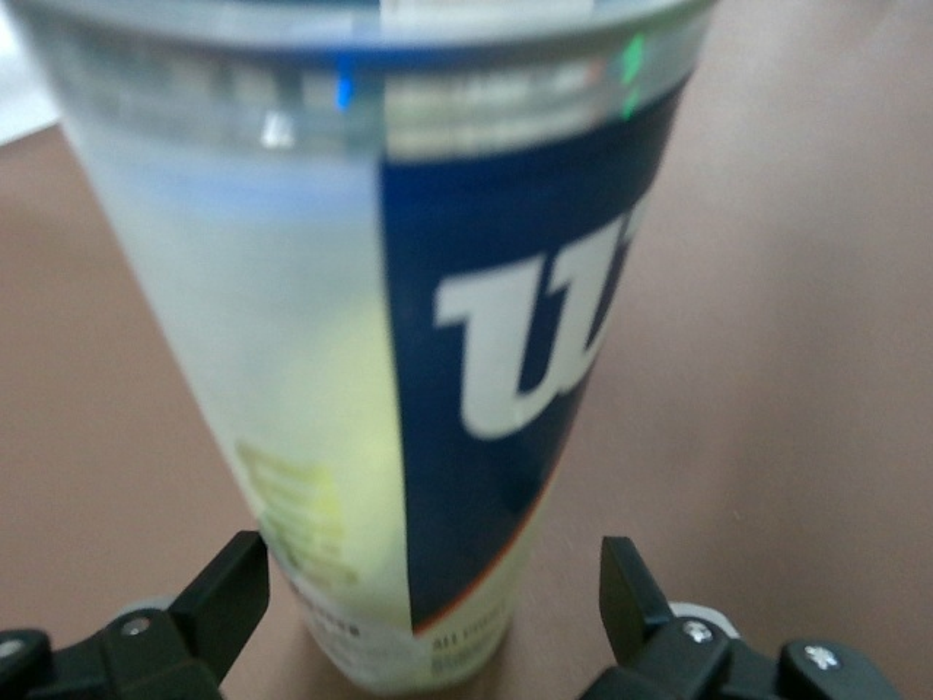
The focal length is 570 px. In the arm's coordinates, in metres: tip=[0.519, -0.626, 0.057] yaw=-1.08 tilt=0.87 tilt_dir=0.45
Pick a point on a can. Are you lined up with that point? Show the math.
Can: pixel (423, 366)
Where the gripper would land, going straight down: (435, 569)
Offset right in the picture ~ 0.000 m
Offset up in the picture ~ -0.011 m (measured parallel to the ground, though from here the point appears above the landing spot)
Picture right, in the arm's axes = (cos(yaw), sin(yaw)) = (cos(-1.08), sin(-1.08)) = (0.471, -0.882)
Picture up, in the arm's axes = (-sin(yaw), cos(yaw)) = (0.882, 0.471)
Move = offset right * picture right + offset up * picture up = 0.000 * (0.471, -0.882) + (-0.011) * (0.882, 0.471) = (-0.010, -0.005) m
Target = tip + move = (0.519, -0.626) + (-0.010, -0.005) = (0.509, -0.631) m
Length of the move = sqrt((-0.010)**2 + (-0.005)**2) = 0.011 m
Lined up (within 0.02 m)? 0.011 < 0.02, so yes
